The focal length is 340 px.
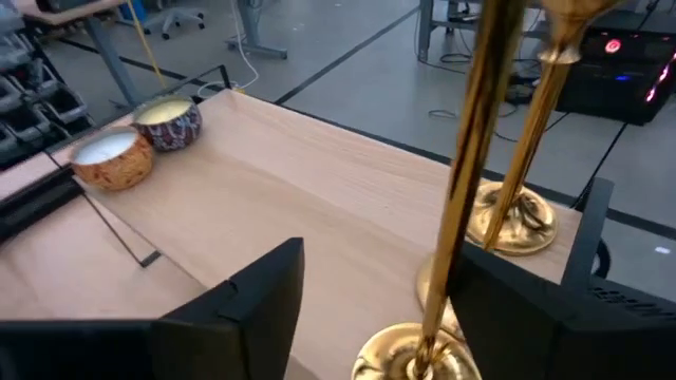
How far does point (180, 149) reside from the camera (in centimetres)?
34.7

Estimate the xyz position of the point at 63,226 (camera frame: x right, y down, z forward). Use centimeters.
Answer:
(-40.1, 4.9, 49.2)

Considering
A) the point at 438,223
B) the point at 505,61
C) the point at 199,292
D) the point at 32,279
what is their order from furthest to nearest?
the point at 32,279 > the point at 199,292 > the point at 438,223 > the point at 505,61

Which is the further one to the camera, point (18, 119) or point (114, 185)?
point (18, 119)

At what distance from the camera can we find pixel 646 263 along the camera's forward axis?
1.274m

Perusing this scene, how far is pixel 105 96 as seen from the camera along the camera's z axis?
255.8 centimetres

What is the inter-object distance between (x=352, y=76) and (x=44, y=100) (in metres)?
1.852

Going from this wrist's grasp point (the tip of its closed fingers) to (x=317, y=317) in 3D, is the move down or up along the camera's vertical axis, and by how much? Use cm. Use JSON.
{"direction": "down", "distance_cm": 5.8}

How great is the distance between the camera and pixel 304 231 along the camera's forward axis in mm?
257

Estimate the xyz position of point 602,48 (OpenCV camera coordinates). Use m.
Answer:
(1.378, -0.757, 1.771)

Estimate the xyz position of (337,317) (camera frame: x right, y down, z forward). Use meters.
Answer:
(-0.001, 0.076, 0.208)

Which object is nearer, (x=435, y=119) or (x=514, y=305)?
(x=514, y=305)

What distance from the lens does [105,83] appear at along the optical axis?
273.1 centimetres

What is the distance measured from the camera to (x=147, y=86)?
272.6cm

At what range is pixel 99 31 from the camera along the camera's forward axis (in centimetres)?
200.8

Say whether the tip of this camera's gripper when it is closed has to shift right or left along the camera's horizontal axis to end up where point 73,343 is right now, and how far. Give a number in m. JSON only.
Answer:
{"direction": "left", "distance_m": 0.037}

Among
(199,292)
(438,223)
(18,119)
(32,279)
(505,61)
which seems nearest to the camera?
(505,61)

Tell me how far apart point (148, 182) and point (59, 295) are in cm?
23.0

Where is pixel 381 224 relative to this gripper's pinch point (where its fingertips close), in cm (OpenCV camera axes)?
(2.1, 0.5, 14.7)

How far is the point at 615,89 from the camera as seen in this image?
1.836 meters

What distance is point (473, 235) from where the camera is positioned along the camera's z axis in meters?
0.238

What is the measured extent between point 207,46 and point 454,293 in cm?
368.2

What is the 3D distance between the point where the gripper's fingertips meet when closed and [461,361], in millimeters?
108

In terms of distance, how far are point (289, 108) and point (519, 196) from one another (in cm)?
219.5

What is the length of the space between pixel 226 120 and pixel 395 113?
6.195ft

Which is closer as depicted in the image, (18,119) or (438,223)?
(438,223)

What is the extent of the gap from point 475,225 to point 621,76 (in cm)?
218.2
